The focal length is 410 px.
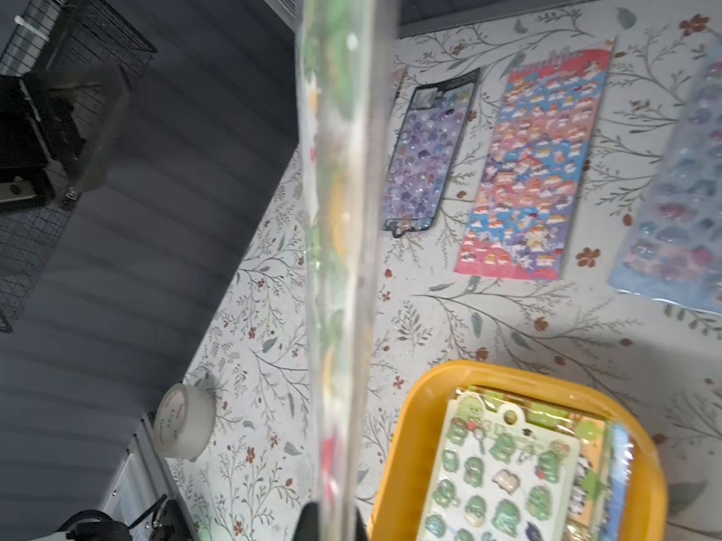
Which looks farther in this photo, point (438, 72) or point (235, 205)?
point (235, 205)

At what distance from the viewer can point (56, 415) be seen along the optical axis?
0.631 meters

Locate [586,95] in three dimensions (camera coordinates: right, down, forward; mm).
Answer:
(201, -146, 393)

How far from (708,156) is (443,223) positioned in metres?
0.211

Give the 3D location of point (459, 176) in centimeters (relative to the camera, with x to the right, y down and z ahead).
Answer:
(10.3, -9.3, 45.7)

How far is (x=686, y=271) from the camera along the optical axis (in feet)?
0.965

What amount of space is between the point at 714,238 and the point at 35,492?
927 millimetres

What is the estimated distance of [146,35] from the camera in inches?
23.68

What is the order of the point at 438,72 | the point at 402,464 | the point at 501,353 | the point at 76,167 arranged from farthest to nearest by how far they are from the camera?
1. the point at 438,72
2. the point at 501,353
3. the point at 402,464
4. the point at 76,167

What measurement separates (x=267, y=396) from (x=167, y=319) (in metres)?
0.296

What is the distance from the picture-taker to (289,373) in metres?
0.517

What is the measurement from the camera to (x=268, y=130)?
751 mm

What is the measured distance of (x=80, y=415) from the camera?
653 millimetres

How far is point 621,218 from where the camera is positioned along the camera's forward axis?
336mm

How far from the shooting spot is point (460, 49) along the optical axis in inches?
20.90

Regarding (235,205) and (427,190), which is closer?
(427,190)

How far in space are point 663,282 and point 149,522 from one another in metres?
0.699

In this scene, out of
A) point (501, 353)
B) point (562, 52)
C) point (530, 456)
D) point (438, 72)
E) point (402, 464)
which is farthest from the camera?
point (438, 72)

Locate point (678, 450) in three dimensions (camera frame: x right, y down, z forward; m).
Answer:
(0.193, 0.104, 0.261)

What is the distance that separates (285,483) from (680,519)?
1.158 feet

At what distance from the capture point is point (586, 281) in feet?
1.094

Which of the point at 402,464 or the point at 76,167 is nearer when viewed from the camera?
the point at 76,167

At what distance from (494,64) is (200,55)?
0.449 metres
